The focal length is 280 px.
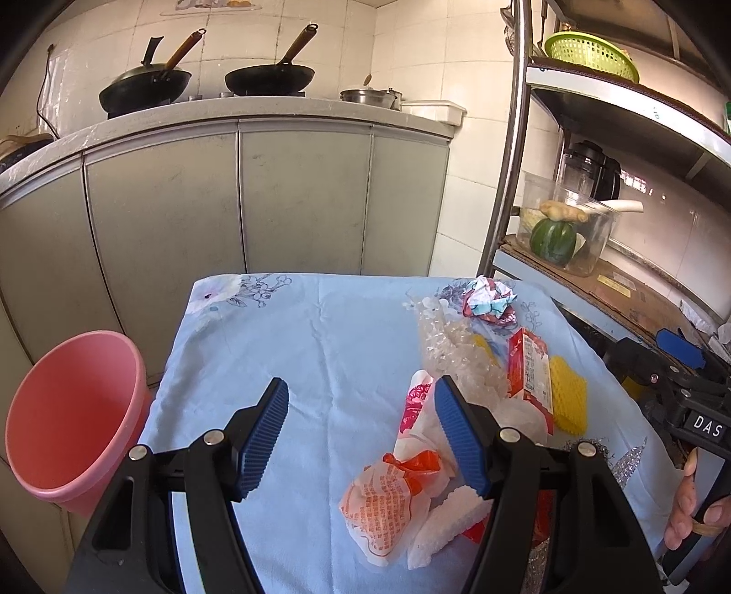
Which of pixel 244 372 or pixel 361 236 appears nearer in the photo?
pixel 244 372

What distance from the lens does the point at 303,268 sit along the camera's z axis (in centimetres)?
83.6

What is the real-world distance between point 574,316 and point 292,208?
0.720 metres

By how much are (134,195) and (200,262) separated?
25.6cm

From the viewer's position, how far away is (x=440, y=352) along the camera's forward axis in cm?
17.9

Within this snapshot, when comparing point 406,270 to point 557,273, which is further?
point 406,270

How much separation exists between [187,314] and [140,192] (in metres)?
0.424

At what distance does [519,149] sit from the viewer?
1.335 ft

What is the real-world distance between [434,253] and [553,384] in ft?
3.321

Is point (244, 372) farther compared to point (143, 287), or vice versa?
point (143, 287)

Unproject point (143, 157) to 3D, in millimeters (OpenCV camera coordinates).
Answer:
(-485, -337, 408)

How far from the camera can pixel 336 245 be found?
2.853ft

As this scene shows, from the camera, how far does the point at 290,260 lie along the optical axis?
79.5 centimetres

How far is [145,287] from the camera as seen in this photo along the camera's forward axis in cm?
55.6

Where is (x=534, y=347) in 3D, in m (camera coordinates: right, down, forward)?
(0.184, 0.039, 0.260)

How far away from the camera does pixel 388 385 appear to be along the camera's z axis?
244 millimetres

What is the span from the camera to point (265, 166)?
23.86 inches
